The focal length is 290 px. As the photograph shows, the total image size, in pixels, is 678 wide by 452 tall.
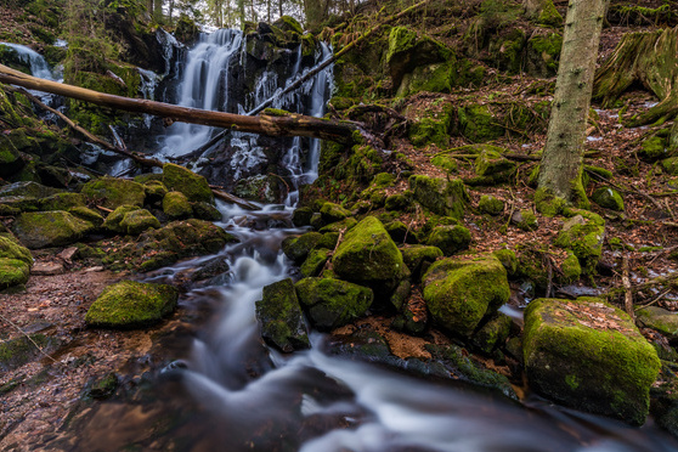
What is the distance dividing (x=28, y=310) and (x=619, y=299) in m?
7.01

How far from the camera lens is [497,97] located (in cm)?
765

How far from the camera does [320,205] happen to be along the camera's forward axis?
7.28m

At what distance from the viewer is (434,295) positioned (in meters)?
3.38

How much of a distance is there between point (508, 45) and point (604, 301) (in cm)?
844

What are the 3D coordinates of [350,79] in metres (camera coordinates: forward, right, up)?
(11.64, 0.43, 5.79)

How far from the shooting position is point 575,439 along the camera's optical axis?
2619 millimetres

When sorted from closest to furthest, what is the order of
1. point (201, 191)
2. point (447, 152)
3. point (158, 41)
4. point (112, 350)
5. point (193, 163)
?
point (112, 350)
point (447, 152)
point (201, 191)
point (193, 163)
point (158, 41)

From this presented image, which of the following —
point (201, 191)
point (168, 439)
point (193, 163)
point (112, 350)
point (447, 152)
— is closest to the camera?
point (168, 439)

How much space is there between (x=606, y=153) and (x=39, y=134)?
13.7 metres

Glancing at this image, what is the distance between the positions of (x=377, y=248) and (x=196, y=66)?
1597cm

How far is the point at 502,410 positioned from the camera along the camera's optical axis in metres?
2.86

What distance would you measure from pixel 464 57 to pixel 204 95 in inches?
458

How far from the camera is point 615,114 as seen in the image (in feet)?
22.1

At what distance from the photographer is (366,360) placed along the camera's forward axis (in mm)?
3333

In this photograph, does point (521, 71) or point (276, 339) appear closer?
point (276, 339)

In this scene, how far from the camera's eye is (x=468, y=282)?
3.23 meters

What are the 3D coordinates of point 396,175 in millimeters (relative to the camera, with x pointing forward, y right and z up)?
(6117, 1180, 1041)

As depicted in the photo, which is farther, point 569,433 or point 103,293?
point 103,293

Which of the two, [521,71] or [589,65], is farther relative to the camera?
[521,71]

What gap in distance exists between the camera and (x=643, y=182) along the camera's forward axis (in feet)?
16.7

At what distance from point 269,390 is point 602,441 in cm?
306

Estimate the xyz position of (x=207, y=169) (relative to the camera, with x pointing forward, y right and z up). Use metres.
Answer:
(10.89, -4.97, 2.12)
